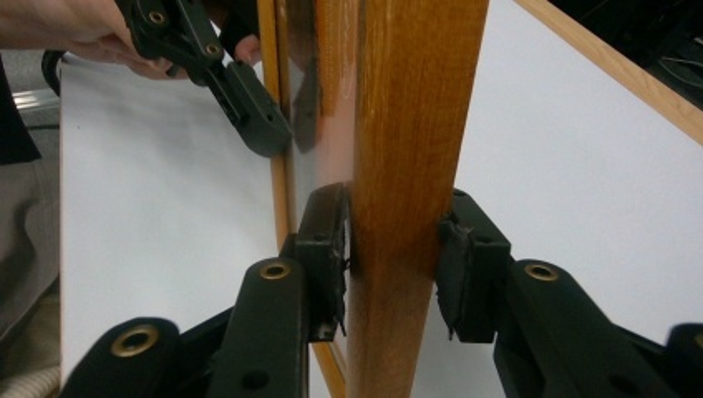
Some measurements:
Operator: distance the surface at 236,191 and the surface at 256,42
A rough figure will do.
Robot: 0.10 m
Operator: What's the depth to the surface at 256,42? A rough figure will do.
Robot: 0.19 m
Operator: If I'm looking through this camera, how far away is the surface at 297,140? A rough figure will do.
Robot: 0.15 m
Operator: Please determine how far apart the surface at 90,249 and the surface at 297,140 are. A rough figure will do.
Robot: 0.16 m
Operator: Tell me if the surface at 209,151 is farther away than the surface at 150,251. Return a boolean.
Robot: true
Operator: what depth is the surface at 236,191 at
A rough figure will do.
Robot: 0.25 m
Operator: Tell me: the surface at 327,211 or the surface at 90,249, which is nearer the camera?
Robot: the surface at 327,211
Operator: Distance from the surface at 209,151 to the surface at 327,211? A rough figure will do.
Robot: 0.22 m
